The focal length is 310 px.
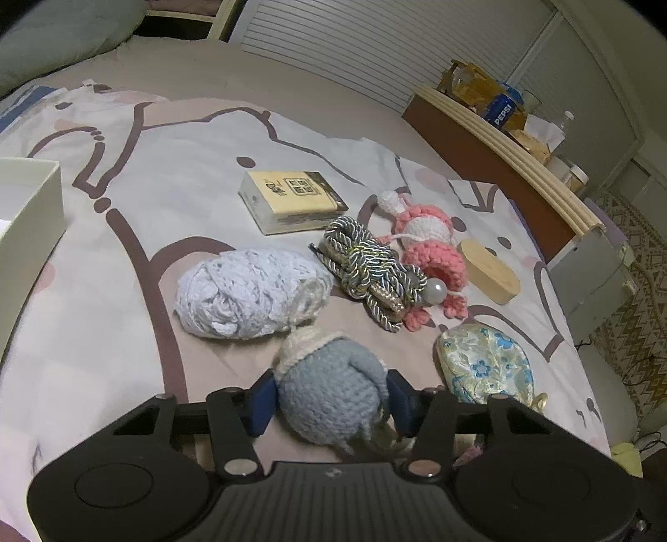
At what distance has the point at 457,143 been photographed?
60.8 centimetres

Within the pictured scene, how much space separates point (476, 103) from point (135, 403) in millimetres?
920

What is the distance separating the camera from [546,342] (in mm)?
296

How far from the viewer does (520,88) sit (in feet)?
2.569

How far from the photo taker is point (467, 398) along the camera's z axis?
0.185 meters

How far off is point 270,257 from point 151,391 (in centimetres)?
8.8

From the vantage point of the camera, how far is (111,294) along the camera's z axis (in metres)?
0.137

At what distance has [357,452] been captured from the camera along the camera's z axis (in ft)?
0.438

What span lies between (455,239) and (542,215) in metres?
0.207

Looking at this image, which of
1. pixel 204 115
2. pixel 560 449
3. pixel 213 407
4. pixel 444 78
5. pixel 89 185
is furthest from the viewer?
pixel 444 78

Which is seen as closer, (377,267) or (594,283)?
(377,267)

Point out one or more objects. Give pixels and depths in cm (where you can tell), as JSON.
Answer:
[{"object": "white open box", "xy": [29, 200]}, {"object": "pink crochet doll", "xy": [429, 242], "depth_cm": 22.8}, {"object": "wooden oval block", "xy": [487, 274], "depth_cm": 30.1}, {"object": "floral silk pouch", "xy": [487, 367], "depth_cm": 19.0}, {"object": "silver braided cord", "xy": [367, 267]}, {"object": "yellow card box", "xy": [291, 200], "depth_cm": 21.5}]

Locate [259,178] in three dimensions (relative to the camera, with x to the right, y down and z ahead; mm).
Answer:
(-55, -95, 216)

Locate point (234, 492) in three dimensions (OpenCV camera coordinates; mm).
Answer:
(-20, 37, 52)

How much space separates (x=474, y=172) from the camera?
1.806 ft

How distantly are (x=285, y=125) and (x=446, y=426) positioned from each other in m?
0.393

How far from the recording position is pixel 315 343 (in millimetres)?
134
